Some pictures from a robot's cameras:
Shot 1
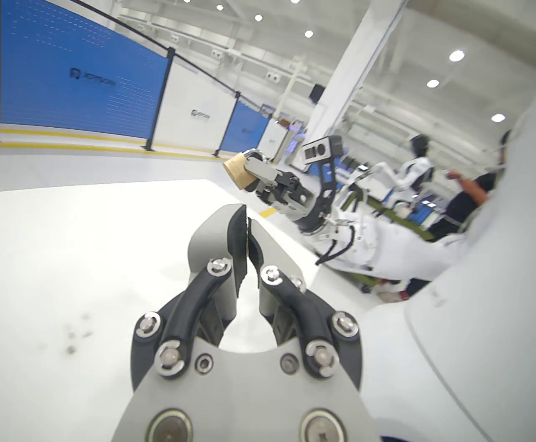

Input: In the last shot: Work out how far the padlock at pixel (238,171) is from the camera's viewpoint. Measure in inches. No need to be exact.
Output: 11
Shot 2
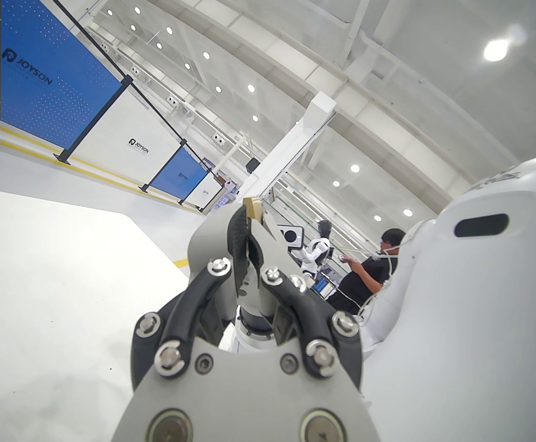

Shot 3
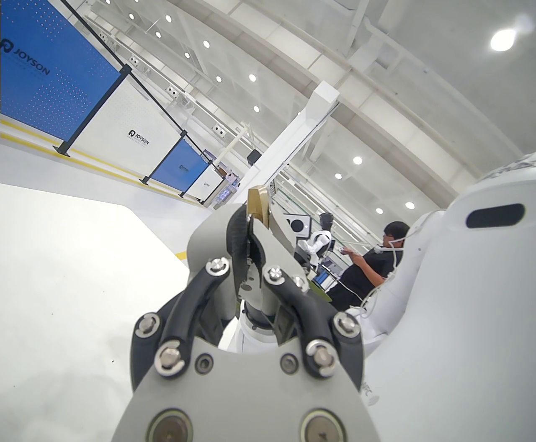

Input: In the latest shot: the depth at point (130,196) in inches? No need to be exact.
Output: 98
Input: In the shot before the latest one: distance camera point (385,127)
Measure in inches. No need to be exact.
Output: 159
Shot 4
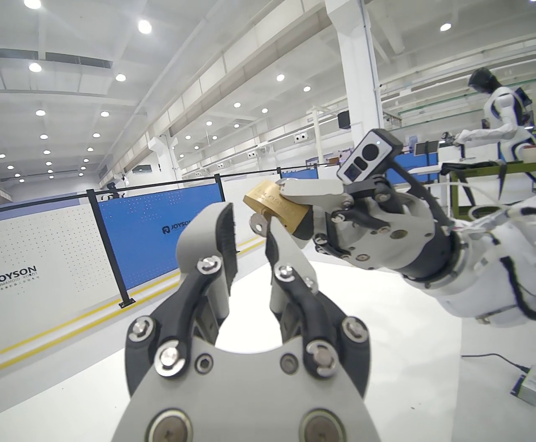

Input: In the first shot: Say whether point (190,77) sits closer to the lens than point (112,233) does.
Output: No.
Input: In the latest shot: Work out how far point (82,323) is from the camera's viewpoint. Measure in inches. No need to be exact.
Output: 65
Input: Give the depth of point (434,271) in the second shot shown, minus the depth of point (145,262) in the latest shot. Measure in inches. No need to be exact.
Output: -73
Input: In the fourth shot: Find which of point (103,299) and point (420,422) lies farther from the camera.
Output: point (103,299)
